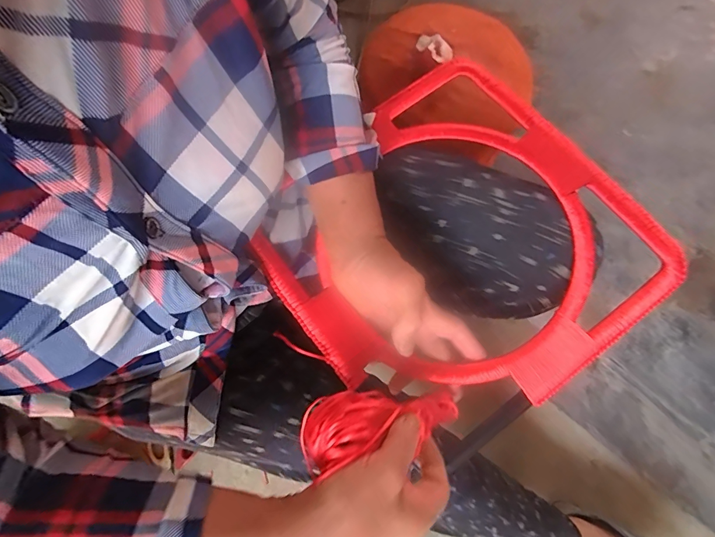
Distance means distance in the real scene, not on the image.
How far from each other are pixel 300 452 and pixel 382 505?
181 millimetres

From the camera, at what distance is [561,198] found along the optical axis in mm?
406

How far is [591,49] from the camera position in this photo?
3.459 feet

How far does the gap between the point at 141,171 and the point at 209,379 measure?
214 millimetres

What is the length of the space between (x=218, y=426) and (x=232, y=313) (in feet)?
0.389

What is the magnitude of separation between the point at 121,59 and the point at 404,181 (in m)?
0.268

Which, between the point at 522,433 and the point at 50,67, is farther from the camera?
the point at 522,433

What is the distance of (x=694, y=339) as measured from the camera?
85.0 centimetres

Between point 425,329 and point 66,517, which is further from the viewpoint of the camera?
point 425,329

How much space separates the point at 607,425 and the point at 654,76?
871 millimetres

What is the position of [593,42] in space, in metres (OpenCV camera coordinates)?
(0.617, -0.591, 1.053)

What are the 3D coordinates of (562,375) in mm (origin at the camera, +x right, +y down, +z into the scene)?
(188, 98, 369)

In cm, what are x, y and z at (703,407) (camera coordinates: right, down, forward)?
(70.0, 28.1, 81.4)

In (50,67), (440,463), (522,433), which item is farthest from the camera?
(522,433)

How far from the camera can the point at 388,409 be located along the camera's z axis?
321 mm

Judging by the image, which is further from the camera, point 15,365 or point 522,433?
point 522,433

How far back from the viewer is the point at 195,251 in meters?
0.280

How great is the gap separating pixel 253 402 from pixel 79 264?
0.716ft

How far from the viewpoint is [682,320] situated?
0.854 metres

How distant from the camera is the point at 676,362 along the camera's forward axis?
2.756ft

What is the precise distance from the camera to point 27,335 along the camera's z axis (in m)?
0.237

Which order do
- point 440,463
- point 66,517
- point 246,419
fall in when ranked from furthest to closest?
point 246,419, point 440,463, point 66,517

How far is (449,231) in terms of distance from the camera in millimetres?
407
